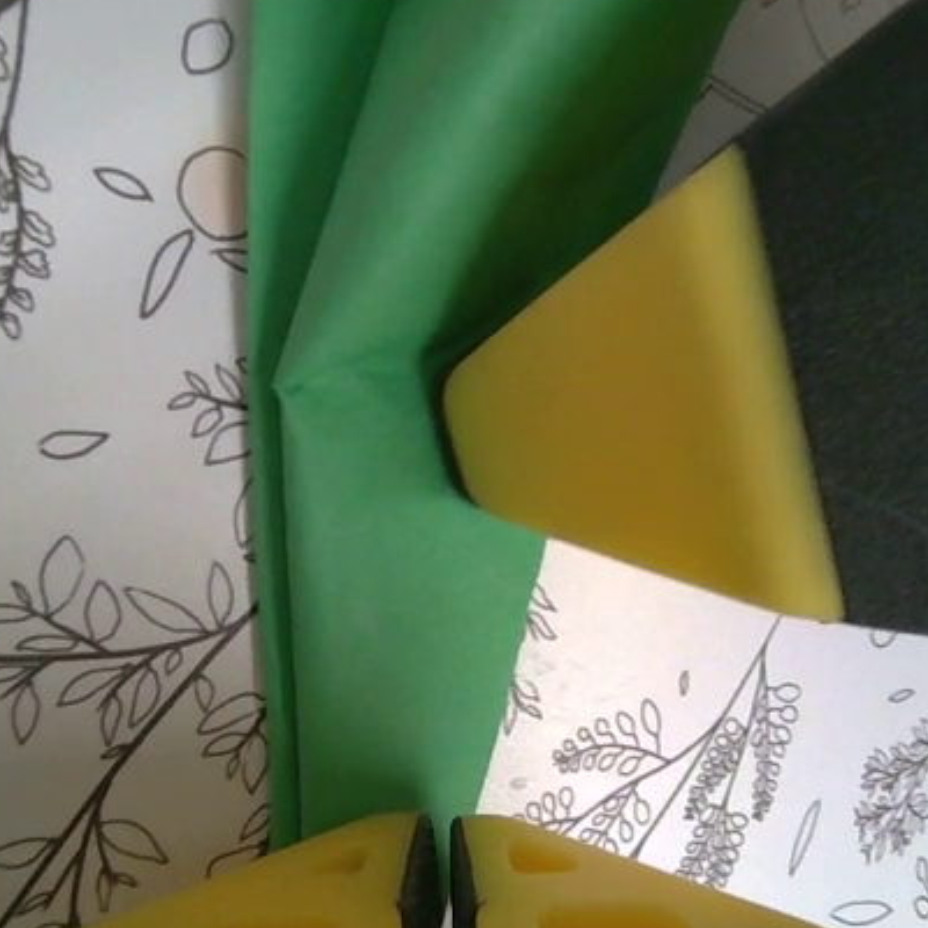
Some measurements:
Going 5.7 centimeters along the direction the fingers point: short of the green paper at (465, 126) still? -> no
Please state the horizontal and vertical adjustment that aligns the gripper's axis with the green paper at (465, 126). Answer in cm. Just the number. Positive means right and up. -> +0.2, +6.8
